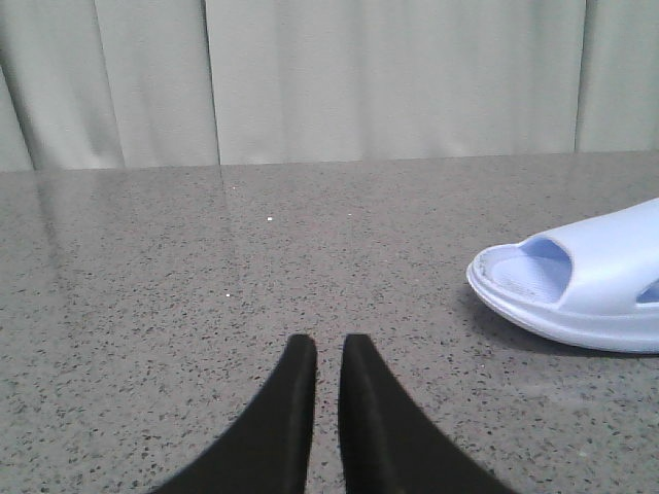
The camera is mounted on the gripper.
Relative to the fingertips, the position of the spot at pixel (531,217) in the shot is higher.
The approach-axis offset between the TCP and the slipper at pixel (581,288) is 12.8 cm.
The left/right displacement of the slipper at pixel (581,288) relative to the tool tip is 12.7 cm to the right.
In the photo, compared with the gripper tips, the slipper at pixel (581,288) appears higher.
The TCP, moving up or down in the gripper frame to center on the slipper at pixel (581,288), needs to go 4.6 cm down.
